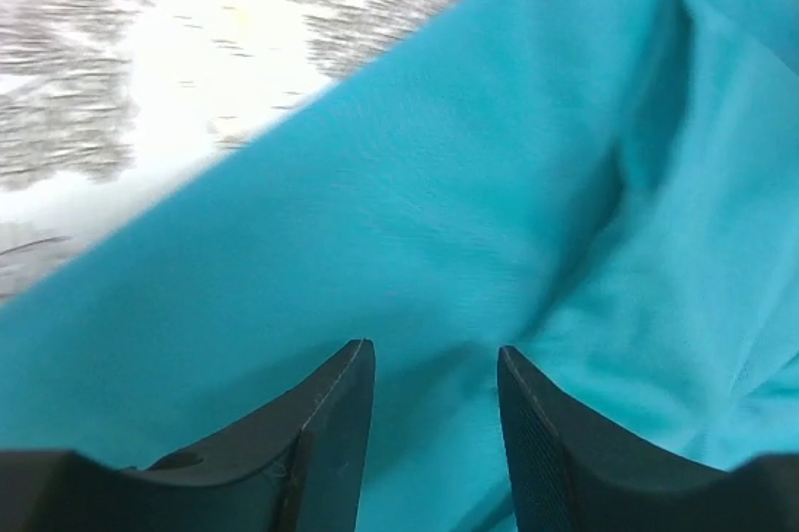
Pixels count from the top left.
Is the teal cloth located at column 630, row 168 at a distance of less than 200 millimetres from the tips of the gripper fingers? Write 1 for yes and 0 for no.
1

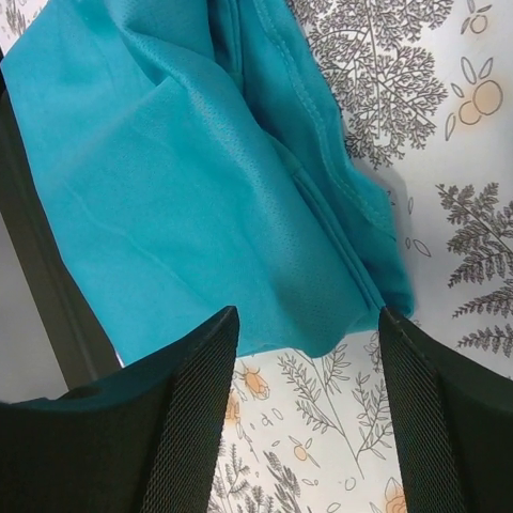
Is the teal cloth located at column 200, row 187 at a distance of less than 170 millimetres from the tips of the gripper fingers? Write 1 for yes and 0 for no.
1

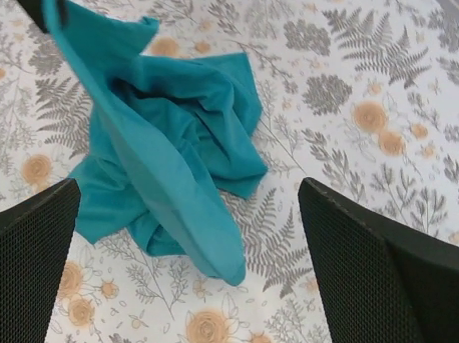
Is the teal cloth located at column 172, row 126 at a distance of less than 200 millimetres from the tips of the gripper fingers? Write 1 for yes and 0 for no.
0

